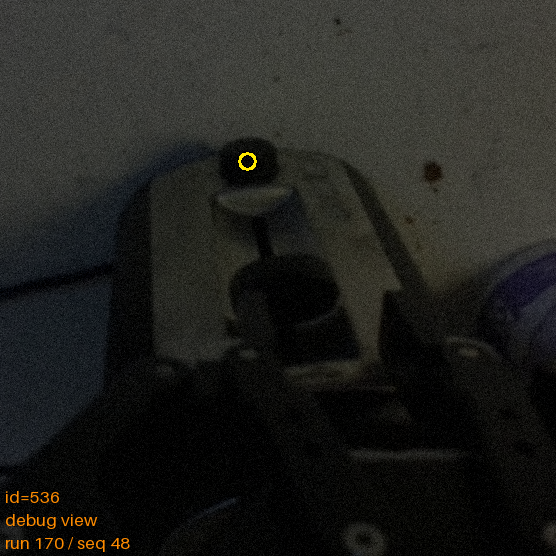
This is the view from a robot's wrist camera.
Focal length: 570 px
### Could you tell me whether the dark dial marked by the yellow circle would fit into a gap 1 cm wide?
No.

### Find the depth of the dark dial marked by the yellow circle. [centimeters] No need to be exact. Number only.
26

